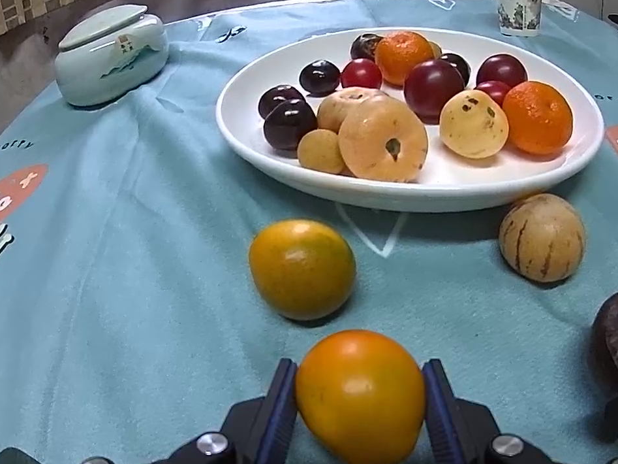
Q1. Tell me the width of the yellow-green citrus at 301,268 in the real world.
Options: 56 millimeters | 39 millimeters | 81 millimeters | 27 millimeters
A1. 39 millimeters

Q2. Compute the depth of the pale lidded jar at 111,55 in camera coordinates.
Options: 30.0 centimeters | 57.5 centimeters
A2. 30.0 centimeters

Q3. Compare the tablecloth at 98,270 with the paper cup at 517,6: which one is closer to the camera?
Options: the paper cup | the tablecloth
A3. the tablecloth

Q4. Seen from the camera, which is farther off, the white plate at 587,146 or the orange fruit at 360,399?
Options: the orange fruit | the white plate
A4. the white plate

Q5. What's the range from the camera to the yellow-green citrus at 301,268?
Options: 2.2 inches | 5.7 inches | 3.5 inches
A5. 5.7 inches

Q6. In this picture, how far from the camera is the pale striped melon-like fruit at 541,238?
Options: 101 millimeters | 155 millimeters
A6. 155 millimeters

